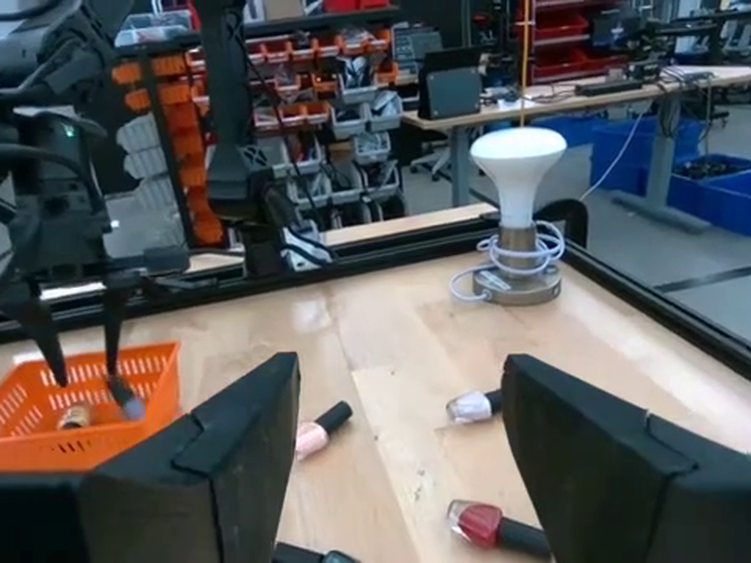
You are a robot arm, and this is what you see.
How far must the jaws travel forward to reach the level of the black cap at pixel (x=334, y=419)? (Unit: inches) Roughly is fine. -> 9 inches
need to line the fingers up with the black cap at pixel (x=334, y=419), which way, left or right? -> Left
